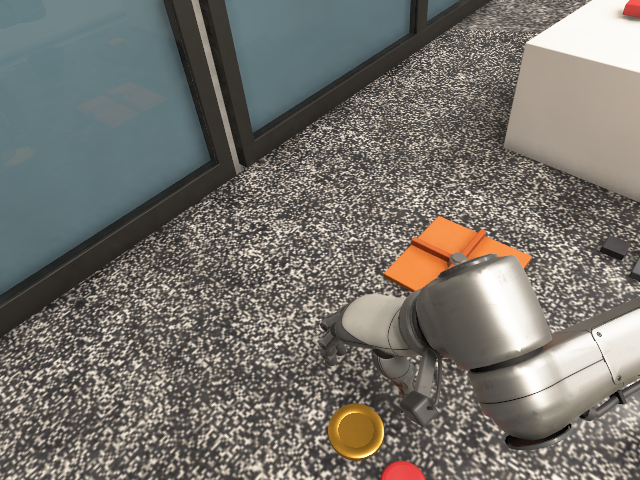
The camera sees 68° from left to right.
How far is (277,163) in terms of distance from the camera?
102.6 centimetres

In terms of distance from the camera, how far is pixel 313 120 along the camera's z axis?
44.35 inches

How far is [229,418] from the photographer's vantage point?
626mm

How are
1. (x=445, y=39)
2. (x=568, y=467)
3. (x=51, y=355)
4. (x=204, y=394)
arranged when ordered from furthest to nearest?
(x=445, y=39) > (x=51, y=355) > (x=204, y=394) > (x=568, y=467)

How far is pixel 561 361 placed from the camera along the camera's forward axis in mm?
353

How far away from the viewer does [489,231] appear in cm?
82.7

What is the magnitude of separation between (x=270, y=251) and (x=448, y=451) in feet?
1.40

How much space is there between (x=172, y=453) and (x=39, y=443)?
18.3 cm

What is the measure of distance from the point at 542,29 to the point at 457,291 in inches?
52.58

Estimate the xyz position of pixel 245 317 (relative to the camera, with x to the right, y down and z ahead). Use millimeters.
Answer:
(-115, 120, 740)

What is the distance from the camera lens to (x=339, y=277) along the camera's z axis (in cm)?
78.2

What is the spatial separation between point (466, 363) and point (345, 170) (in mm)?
672

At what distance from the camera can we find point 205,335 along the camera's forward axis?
2.372 feet

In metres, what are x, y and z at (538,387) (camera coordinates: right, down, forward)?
(0.156, 0.105, 0.340)

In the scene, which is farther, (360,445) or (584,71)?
(584,71)

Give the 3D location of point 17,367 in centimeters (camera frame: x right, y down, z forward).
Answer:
(-45.0, 19.0, 71.1)

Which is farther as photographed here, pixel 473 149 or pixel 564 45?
pixel 473 149

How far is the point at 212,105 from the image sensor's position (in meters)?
0.88

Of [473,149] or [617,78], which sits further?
[473,149]

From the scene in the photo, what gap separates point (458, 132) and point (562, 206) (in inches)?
11.54

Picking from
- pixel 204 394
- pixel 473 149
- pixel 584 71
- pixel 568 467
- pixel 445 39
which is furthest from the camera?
pixel 445 39

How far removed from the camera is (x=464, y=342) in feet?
1.17

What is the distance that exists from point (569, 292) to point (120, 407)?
2.194 ft
